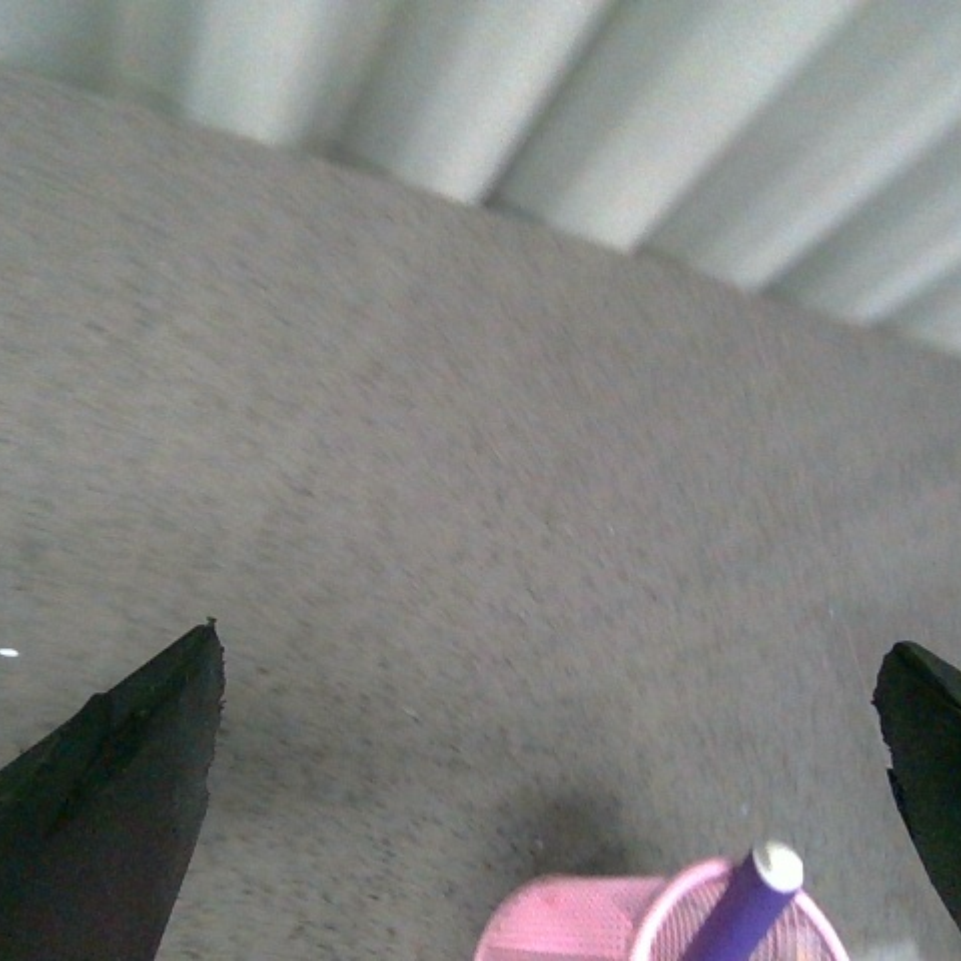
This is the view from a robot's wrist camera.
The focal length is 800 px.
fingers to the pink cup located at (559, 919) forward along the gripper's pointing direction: 85 millimeters
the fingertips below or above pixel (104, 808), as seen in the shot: above
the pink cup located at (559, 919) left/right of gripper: right
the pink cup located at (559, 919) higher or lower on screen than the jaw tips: lower
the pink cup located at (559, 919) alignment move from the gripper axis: 23 millimeters right, 193 millimeters down
